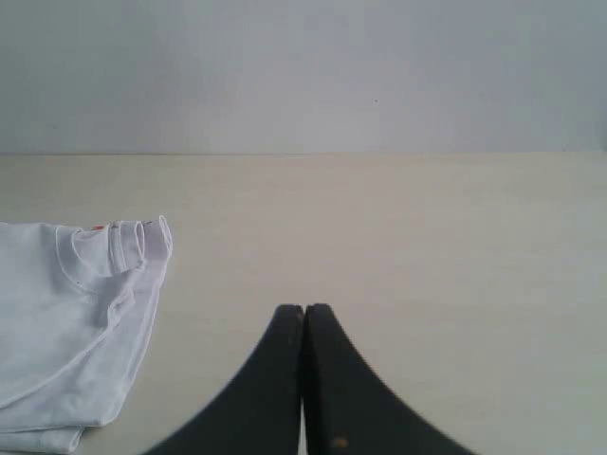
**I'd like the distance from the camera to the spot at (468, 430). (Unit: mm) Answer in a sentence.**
The distance from the camera to the spot at (468, 430) is 292 millimeters.

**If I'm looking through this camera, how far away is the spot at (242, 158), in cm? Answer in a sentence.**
Seen from the camera, the spot at (242, 158) lies at a depth of 63.5 centimeters.

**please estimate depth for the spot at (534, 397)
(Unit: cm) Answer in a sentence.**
From the viewpoint of this photo, the spot at (534, 397) is 31.1 centimeters away.

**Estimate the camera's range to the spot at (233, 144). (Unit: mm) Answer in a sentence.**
Relative to the camera, the spot at (233, 144) sits at a depth of 634 millimeters.

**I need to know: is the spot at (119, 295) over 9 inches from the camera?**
yes

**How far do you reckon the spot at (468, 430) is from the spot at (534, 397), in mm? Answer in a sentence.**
The 3D distance between the spot at (468, 430) and the spot at (534, 397) comes to 56 millimeters.

